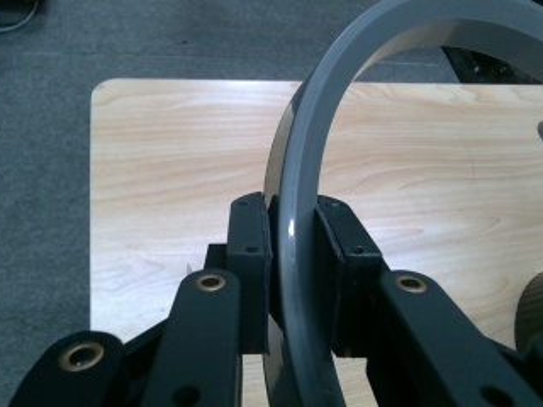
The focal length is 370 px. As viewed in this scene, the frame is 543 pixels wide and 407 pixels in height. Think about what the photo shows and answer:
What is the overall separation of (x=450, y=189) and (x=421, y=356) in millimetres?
387

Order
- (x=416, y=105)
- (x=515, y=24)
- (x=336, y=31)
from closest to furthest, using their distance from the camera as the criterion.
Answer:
(x=515, y=24), (x=416, y=105), (x=336, y=31)

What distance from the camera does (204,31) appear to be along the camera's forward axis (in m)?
1.347

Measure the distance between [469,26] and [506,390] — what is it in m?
0.151

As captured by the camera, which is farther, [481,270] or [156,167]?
[481,270]

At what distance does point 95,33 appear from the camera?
1224 mm

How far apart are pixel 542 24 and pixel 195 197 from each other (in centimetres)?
25.5

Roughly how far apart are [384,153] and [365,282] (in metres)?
0.347

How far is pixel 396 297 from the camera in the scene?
68 mm

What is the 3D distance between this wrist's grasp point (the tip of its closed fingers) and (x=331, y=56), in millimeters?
56

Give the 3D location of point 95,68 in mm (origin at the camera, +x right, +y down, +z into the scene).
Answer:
(-568, -437, 1160)

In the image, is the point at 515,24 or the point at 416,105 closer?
the point at 515,24

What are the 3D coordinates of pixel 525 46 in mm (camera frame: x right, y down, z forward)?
(112, -69, 167)

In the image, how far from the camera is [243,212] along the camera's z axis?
94mm

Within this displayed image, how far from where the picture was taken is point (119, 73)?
117.2 centimetres

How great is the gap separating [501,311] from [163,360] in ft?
1.262

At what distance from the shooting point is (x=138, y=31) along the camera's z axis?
1272 mm

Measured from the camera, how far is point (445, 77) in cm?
154.7

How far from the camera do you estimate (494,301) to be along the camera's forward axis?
1.161 feet

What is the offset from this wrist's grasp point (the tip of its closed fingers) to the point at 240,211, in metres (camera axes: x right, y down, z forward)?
(-0.012, -0.005, -0.018)

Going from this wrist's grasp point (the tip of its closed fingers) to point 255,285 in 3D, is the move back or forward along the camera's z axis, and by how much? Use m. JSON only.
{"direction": "back", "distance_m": 0.037}

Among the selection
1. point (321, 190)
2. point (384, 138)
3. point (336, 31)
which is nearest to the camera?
point (321, 190)

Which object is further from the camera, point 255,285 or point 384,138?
point 384,138

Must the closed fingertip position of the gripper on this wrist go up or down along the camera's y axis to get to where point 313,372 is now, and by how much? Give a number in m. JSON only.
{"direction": "down", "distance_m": 0.028}

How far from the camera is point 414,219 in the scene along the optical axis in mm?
373

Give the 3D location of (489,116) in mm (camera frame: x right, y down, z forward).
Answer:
(272, -109, 471)

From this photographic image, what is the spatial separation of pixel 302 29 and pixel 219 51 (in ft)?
1.256
